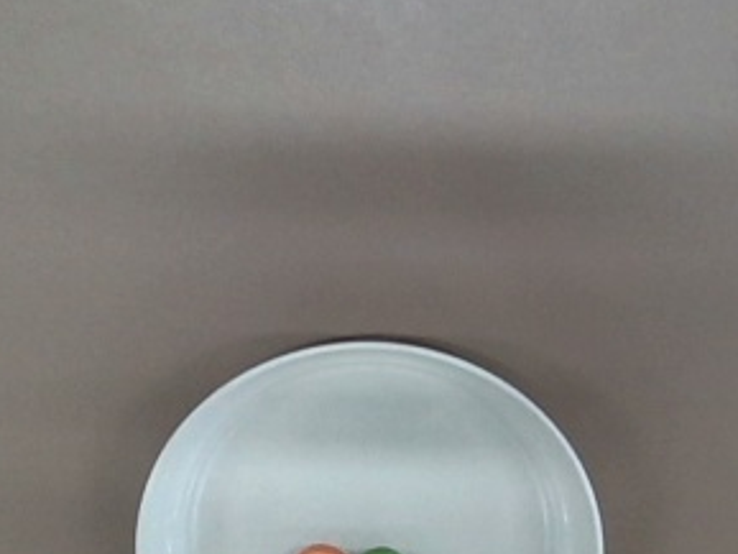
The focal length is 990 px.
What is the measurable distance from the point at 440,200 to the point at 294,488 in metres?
0.140

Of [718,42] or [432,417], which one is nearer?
[718,42]

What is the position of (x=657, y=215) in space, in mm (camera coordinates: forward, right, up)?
(401, 116, 24)

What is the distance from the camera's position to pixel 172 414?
42.9 centimetres

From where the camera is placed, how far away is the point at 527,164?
1.311 ft

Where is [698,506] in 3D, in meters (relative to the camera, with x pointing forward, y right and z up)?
(0.425, 0.145, -0.101)

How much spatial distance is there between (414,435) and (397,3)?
17.5cm

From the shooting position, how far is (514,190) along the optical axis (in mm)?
402

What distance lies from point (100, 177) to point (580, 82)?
19.5 cm

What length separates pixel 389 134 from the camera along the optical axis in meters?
0.400

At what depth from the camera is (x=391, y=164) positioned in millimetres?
403

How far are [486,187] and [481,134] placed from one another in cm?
2.1

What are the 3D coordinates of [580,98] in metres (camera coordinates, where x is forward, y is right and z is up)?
(0.394, 0.083, 0.069)

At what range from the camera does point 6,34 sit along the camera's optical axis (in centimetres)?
40.1

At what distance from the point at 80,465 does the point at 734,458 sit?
0.943 ft

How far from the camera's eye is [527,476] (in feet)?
1.379

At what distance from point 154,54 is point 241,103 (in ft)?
0.126

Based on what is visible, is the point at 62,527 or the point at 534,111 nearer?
the point at 534,111

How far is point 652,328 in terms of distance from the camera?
0.410 meters

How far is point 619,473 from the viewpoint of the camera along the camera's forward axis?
42.3cm

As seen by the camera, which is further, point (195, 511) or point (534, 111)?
point (195, 511)
